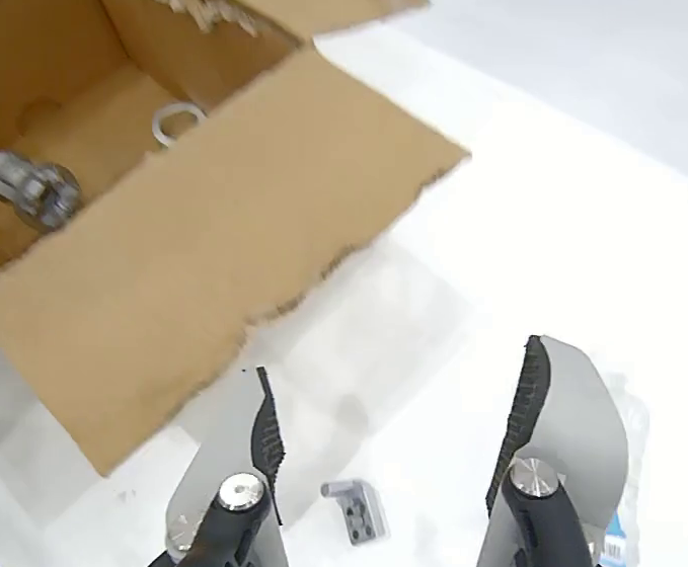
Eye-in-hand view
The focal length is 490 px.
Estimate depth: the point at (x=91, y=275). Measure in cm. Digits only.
26.7
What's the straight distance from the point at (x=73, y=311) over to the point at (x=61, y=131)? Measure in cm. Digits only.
36.1
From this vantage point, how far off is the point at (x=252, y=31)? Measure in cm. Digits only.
35.6
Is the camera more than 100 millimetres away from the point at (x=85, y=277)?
yes
